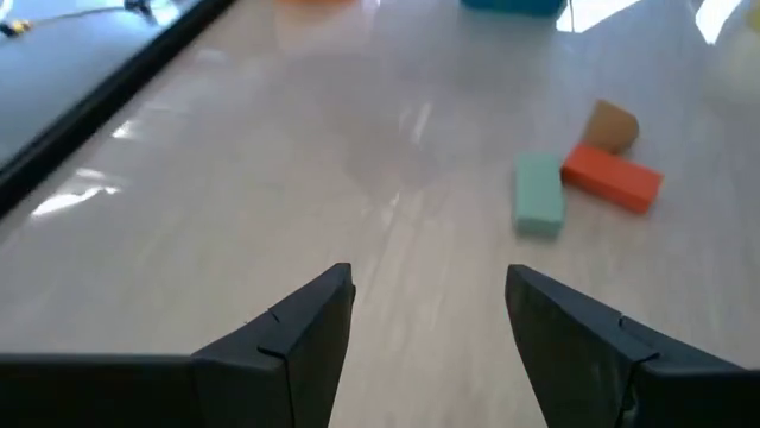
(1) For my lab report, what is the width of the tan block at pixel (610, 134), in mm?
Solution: Roughly 34 millimetres.
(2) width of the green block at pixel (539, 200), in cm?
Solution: Roughly 3.1 centimetres.
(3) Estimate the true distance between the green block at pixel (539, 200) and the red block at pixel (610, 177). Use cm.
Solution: Roughly 5.5 centimetres.
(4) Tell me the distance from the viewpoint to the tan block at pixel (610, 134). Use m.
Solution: Roughly 0.275 metres.
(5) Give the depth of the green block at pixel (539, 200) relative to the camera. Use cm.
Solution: Roughly 25.3 centimetres.
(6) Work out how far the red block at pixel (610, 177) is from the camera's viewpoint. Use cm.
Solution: Roughly 26.0 centimetres.
